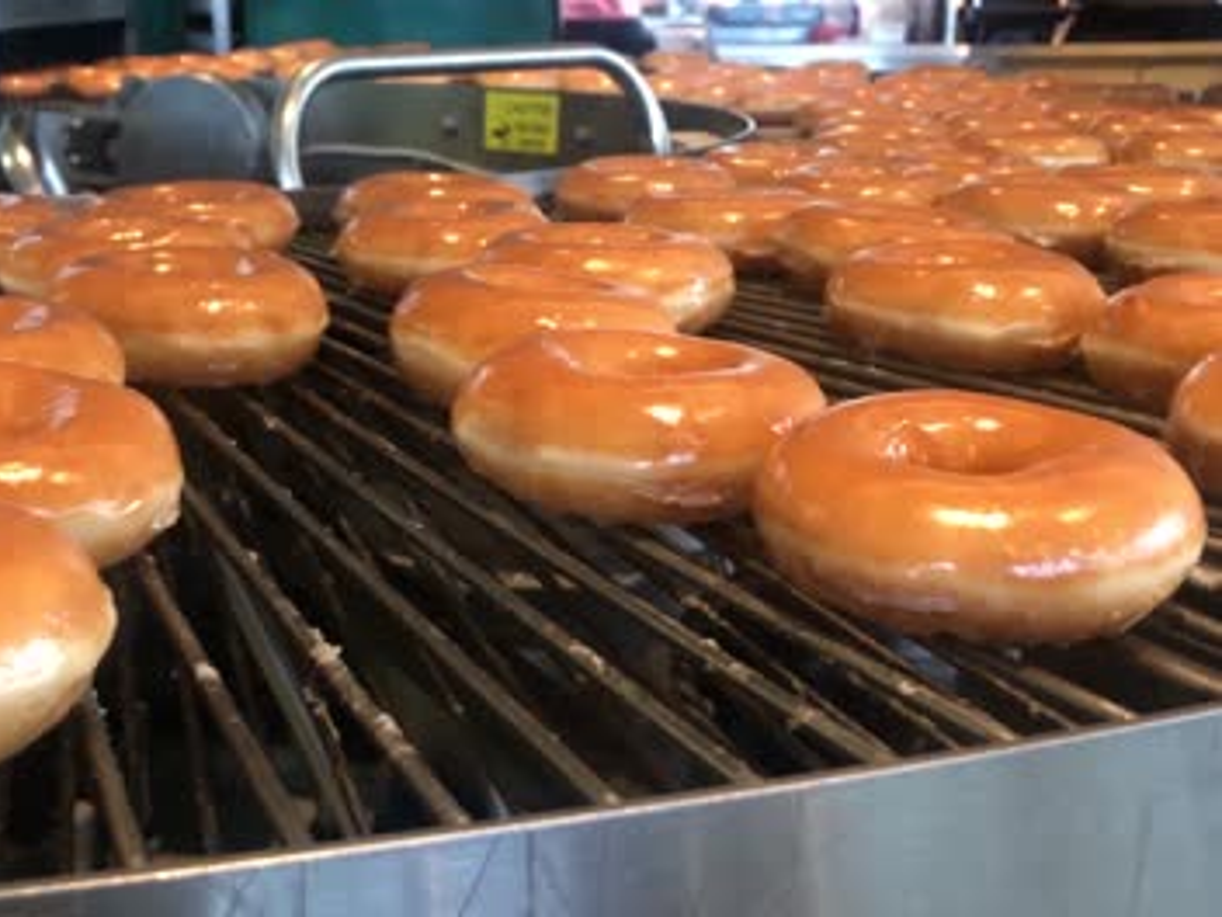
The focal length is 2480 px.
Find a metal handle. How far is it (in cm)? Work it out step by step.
Position in the image: (449, 64)
Edge pixels: (275, 105), (640, 74)
Size in pixels = sqrt((640 - 275)^2 + (105 - 74)^2) = 366 px
Physical size ≈ 15.9 cm
Depth = focal length * physical size / size in pixels = 2480 * 15.9 / 366 = 107.7 cm
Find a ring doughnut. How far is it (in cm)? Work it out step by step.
Position in the image: (977, 515)
Edge pixels: (755, 494), (1202, 540)
Size in pixels = sqrt((1202 - 755)^2 + (540 - 494)^2) = 449 px
Physical size ≈ 9.9 cm
Depth = focal length * physical size / size in pixels = 2480 * 9.9 / 449 = 54.7 cm
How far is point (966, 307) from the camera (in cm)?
71.7
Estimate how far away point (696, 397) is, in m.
0.598
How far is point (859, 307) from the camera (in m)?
0.748
